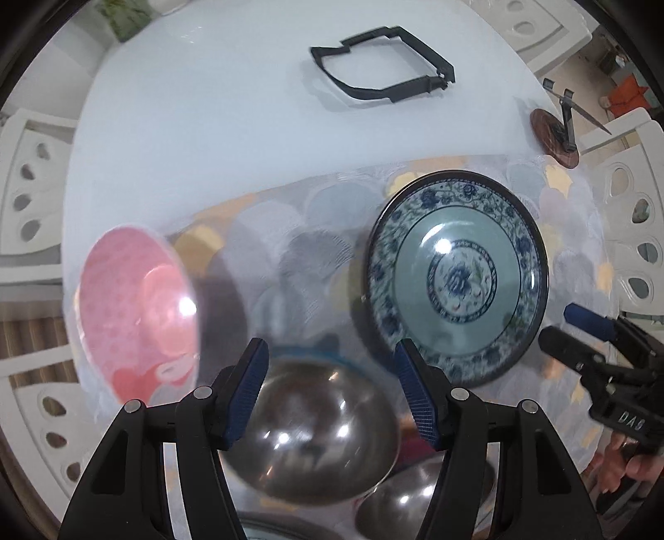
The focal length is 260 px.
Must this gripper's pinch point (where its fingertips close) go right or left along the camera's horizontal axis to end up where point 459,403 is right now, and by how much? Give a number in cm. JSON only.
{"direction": "right", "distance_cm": 3.7}

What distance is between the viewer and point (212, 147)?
0.668ft

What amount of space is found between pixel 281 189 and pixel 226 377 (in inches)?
6.35

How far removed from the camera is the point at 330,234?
0.611 ft

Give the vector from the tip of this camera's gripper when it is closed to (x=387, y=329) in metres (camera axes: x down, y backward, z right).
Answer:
(0.002, -0.047, 0.042)

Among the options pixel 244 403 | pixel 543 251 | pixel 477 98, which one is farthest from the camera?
pixel 477 98

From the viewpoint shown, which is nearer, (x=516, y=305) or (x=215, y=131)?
(x=516, y=305)

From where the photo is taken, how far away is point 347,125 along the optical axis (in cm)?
20.1

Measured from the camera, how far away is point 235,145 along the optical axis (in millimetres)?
203

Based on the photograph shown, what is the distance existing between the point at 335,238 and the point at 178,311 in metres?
0.146

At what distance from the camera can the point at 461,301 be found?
18.5 centimetres

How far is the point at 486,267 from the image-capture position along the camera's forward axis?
7.17 inches

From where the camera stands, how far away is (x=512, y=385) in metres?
0.184

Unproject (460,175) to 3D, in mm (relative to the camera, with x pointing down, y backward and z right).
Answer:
(-78, -167, 101)

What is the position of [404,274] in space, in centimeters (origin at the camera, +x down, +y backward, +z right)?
(-0.3, -18.4, 5.6)

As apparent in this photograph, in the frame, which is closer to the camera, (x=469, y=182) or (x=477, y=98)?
(x=469, y=182)

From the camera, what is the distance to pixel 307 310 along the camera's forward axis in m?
0.189

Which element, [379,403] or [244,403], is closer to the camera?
[244,403]

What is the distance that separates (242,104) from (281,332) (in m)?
0.224

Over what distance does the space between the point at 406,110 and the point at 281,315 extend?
21.9 centimetres

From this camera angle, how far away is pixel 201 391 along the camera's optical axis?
0.069 meters

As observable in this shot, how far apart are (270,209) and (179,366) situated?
0.504ft

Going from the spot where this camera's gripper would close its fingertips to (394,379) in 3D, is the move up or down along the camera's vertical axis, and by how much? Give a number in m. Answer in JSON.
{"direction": "down", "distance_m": 0.046}

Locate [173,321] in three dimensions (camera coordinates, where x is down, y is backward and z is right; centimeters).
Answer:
(3.8, -19.2, -13.6)

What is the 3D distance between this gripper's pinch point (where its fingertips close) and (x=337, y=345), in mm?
61

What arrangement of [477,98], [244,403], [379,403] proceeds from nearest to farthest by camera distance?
[244,403] < [379,403] < [477,98]

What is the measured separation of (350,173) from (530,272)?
0.177m
